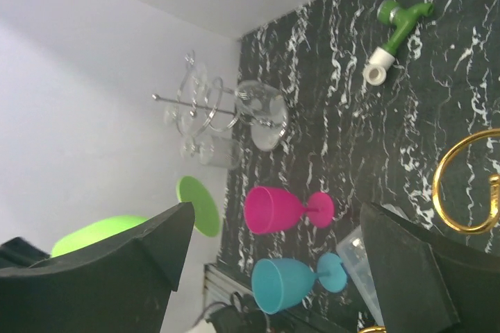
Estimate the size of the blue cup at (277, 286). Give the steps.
True size ~ 10.6 cm
Endpoints: (251, 286), (312, 286)
Size in the image = 312 - 251 = 61 px
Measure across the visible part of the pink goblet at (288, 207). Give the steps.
True size ~ 6.6 cm
Endpoints: (288, 191), (288, 228)
Size in the image = 228 - 191 = 37 px
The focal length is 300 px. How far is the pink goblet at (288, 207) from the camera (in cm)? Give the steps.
Distance = focal length * true size / size in the image = 300 * 6.6 / 37 = 53.5 cm
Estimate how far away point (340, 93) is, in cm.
62.4
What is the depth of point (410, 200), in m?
0.494
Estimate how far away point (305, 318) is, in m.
0.648
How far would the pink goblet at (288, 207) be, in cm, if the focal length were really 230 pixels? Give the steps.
Distance = focal length * true size / size in the image = 230 * 6.6 / 37 = 41.0 cm
